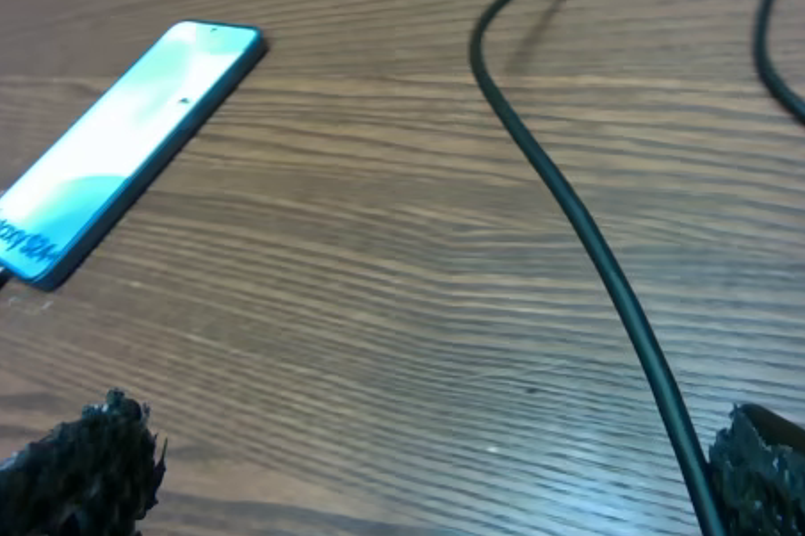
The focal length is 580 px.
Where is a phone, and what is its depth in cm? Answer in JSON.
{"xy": [38, 230], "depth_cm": 25.1}
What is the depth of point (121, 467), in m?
0.083
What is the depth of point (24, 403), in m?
0.210
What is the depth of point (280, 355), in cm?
19.0
